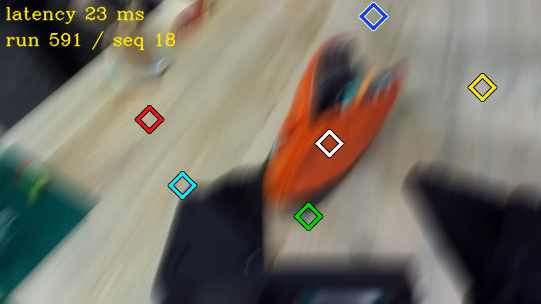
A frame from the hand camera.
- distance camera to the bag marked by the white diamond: 321mm.
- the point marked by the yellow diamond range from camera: 475mm.
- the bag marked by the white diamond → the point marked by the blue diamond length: 393mm.
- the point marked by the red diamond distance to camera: 438mm.
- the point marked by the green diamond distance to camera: 352mm.
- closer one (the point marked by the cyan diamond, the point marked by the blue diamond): The point marked by the cyan diamond.
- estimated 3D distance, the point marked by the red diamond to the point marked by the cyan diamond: 126mm.
